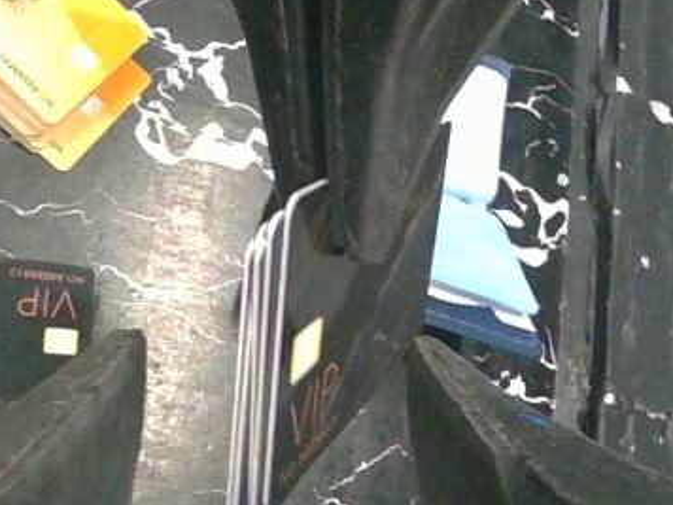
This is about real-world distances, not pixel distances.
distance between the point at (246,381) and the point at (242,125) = 22.3 cm
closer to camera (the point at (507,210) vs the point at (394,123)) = the point at (394,123)
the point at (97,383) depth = 11.5 cm
